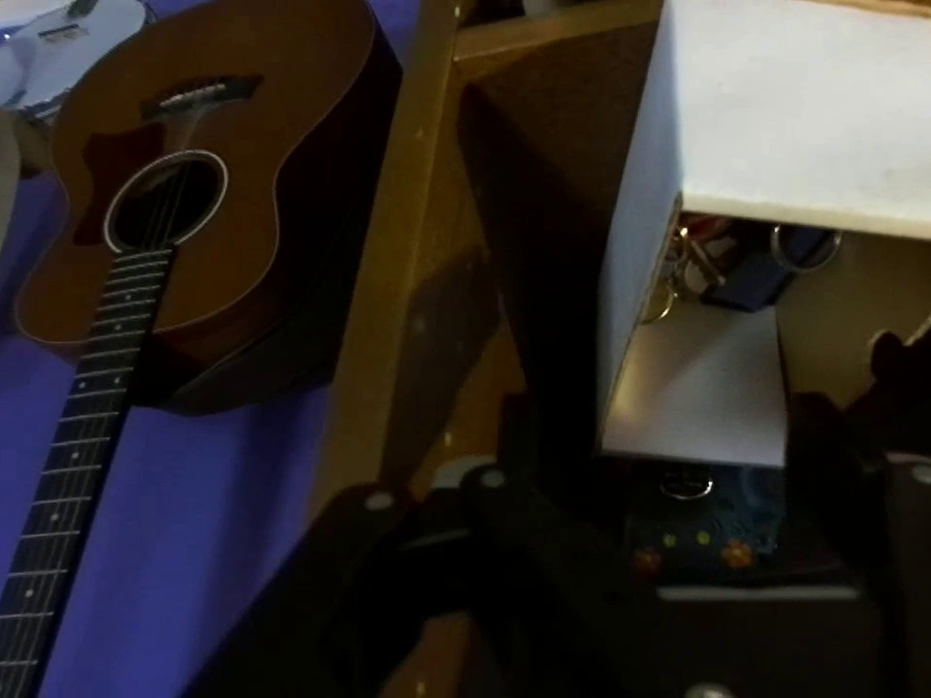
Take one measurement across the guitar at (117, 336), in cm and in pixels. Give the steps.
True size ≈ 25.7 cm
Edges: (16, 313), (294, 377)
Apparent size = sqrt((294 - 16)^2 + (377 - 313)^2) = 285 px
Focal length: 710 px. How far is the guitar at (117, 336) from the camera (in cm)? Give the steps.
Depth = focal length * true size / apparent size = 710 * 25.7 / 285 = 64.0 cm
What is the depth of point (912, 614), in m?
0.081
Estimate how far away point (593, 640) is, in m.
0.080
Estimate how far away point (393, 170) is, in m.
0.205
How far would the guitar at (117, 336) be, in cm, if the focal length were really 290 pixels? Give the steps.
Depth = focal length * true size / apparent size = 290 * 25.7 / 285 = 26.2 cm
